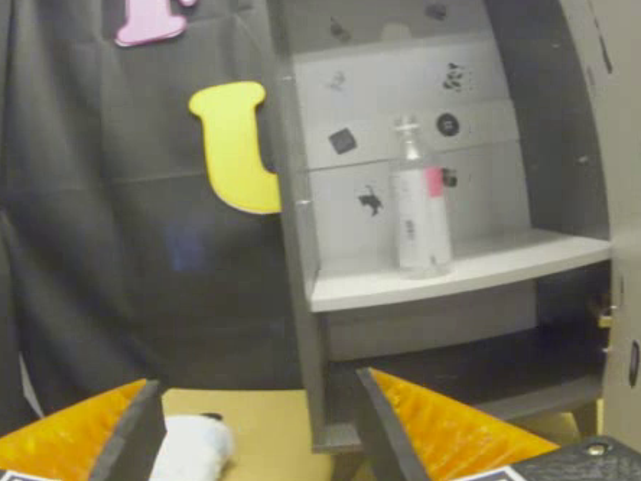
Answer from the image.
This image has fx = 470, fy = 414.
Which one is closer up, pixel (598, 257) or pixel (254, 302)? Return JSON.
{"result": "pixel (598, 257)"}

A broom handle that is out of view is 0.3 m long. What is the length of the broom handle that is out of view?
The broom handle is 0.3 m long.

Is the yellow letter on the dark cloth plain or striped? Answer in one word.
Plain

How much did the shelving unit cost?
The photo can't show what the shelving unit cost, so I can't tell.

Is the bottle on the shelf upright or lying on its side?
The bottle is standing upright.

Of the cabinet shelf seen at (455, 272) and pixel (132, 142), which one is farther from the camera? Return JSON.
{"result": "pixel (132, 142)"}

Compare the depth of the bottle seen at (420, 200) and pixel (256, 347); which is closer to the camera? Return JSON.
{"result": "bottle seen at (420, 200)"}

